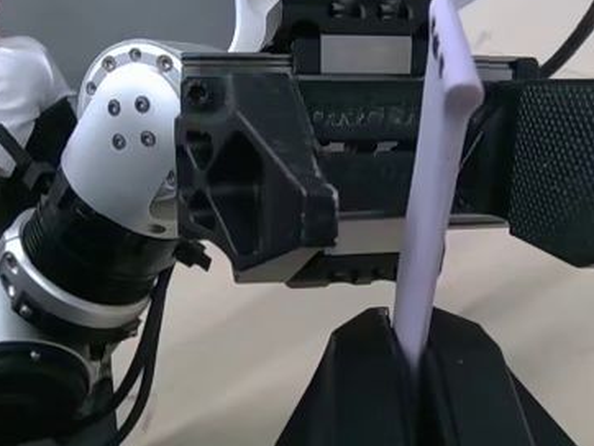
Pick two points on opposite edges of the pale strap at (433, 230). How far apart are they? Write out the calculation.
Actual size ≈ 4.1 cm
Edge pixels: (416, 373), (460, 21)
Size in pixels = √((460 − 416)² + (373 − 21)²) = 355 px
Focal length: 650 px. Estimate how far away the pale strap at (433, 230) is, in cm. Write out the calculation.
Distance = focal length × actual size / size in pixels = 650 × 4.1 / 355 = 7.5 cm
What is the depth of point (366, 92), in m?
0.135
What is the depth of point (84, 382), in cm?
29.7
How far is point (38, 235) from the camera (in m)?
0.266
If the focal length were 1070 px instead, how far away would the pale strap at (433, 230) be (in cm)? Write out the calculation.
Distance = focal length × actual size / size in pixels = 1070 × 4.1 / 355 = 12.4 cm
